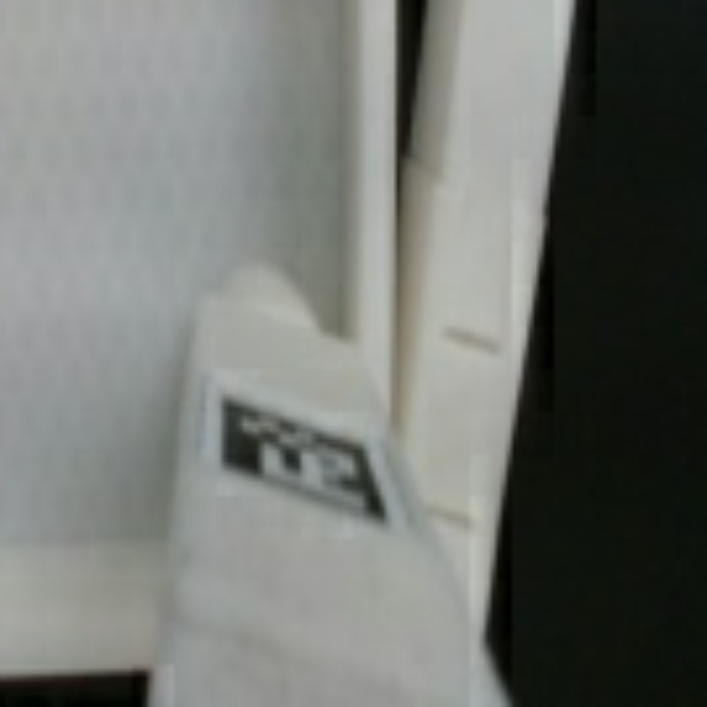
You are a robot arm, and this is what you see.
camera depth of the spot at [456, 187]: 6 inches.
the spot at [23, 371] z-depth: 7 inches.
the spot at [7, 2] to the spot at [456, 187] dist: 4 inches.
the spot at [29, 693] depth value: 7 inches.
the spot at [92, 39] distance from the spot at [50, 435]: 2 inches.
